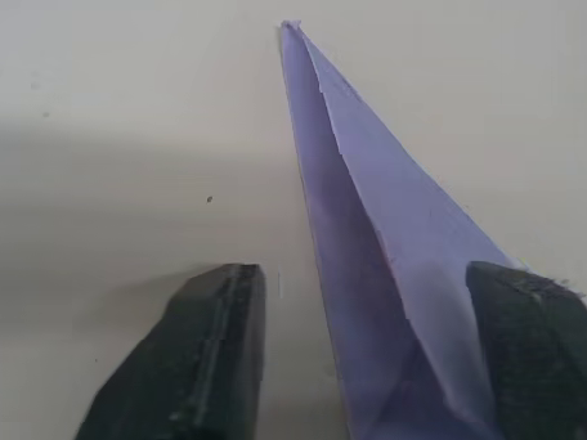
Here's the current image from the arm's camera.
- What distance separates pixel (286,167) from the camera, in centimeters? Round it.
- 12 cm.
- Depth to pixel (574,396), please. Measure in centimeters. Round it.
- About 6 cm from the camera.
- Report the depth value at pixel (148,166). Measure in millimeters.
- Depth: 107 mm.
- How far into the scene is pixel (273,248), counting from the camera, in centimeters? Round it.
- Approximately 11 cm.
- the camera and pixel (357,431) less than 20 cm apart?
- yes
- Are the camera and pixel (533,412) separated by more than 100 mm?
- no
